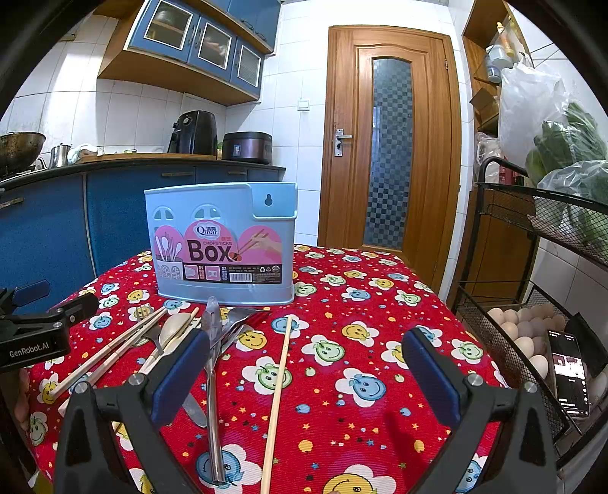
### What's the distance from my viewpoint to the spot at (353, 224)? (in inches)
About 56.7 in.

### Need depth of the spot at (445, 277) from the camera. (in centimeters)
About 131.6 cm.

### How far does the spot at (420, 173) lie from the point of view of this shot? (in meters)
About 1.204 m.

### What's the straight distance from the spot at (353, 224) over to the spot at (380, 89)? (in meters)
About 0.919 m.

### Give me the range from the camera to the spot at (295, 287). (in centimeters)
About 32.8 cm.

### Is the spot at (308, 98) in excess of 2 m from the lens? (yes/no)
No.

